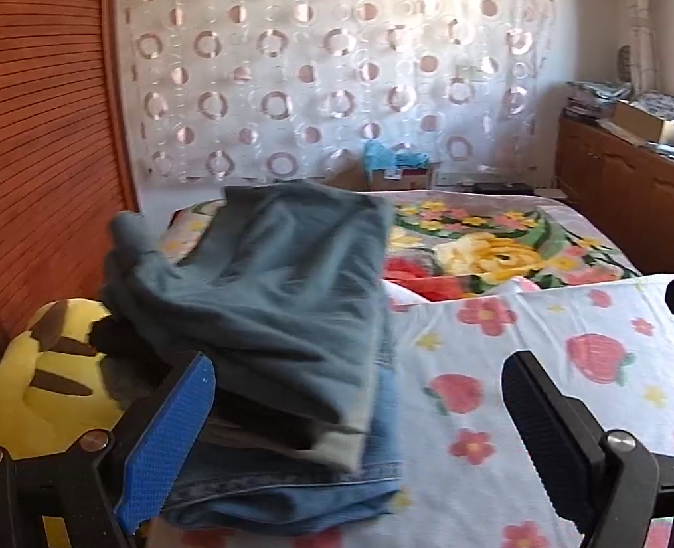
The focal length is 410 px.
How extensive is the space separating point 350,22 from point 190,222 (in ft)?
4.08

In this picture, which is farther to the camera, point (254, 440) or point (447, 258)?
point (447, 258)

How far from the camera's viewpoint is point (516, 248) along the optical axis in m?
1.11

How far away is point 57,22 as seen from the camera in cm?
61.1

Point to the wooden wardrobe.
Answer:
(1, 104)

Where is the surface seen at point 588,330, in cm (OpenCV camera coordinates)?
(26.4, 6.3, 37.4)

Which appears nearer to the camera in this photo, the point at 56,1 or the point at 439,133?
the point at 56,1

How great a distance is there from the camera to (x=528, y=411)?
90 millimetres

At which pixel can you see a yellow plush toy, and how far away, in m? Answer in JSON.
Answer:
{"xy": [34, 390], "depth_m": 0.388}

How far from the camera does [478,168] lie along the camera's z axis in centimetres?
205.1

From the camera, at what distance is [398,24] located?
1.71 metres

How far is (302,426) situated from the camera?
0.580ft

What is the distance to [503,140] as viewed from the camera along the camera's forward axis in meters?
1.98

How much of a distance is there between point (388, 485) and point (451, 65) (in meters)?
2.05

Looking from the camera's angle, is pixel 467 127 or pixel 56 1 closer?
pixel 56 1

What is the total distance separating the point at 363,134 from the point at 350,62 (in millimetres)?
376

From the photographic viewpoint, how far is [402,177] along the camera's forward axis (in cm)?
188.7

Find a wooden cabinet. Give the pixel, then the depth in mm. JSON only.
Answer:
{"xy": [666, 197], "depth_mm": 1277}

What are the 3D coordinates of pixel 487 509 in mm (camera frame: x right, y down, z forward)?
(98, 160, 231)

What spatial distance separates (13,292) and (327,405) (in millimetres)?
708
